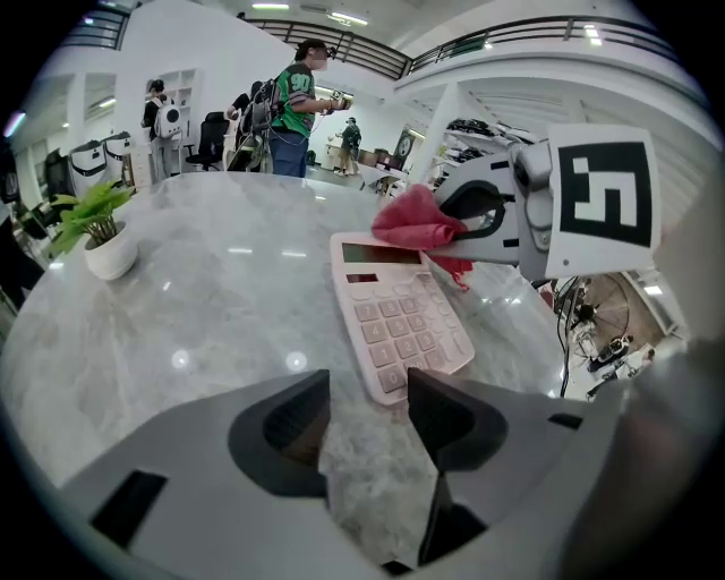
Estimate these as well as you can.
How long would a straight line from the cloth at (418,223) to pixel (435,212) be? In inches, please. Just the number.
0.7
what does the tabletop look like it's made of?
marble or something marble-like
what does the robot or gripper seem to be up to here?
it looks like a gripper is using a cloth to wipe something on the table.
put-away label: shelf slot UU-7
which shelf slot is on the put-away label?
the label says shelf slot UU-7.
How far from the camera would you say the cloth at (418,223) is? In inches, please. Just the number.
5.8
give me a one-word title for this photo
cleaning
